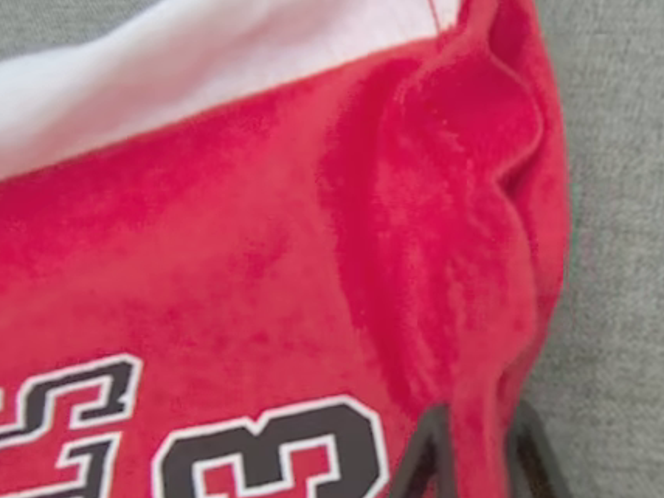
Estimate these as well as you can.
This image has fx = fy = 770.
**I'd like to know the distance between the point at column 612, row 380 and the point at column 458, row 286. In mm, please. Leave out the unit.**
25

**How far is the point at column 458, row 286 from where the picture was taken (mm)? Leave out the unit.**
102

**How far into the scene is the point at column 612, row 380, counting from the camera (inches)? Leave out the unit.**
3.8

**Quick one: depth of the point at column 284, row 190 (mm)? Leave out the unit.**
123

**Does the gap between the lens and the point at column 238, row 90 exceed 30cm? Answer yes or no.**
no

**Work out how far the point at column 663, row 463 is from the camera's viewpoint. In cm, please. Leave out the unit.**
8.9

